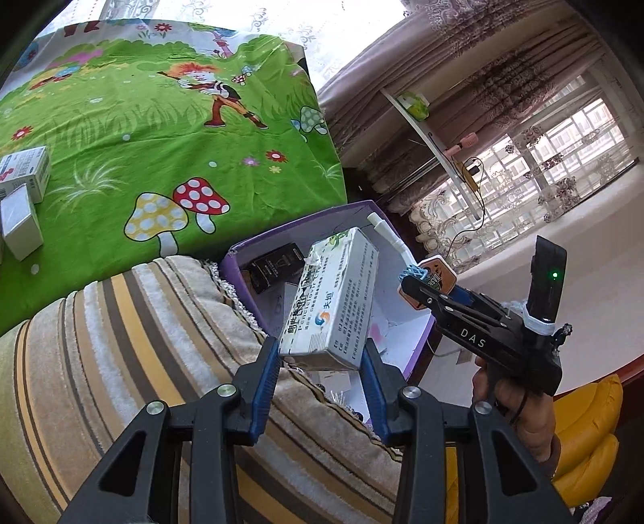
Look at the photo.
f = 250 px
**Find the depth of the spot at pixel (492, 248).**
roughly 1405 millimeters

**Guess how far the spot at pixel (313, 401) is from the lens.**
roughly 139 millimeters

**Is the spot at pixel (126, 370) nearer to the camera than the spot at pixel (289, 414), or the other way round?**
the spot at pixel (126, 370)

**Distance of the spot at pixel (209, 385) from the lens?**
roughly 107 millimeters

**how far is it the spot at pixel (429, 200) to the spot at pixel (209, 385)**
roughly 1802 millimeters

**So how far away from us is the spot at pixel (429, 200) in this picture?**
roughly 1576 millimeters

**I'd like the distance from the camera to the spot at pixel (150, 352).**
roughly 102 millimeters

**dist the spot at pixel (150, 352) to the spot at pixel (126, 370)?**
roughly 18 millimeters

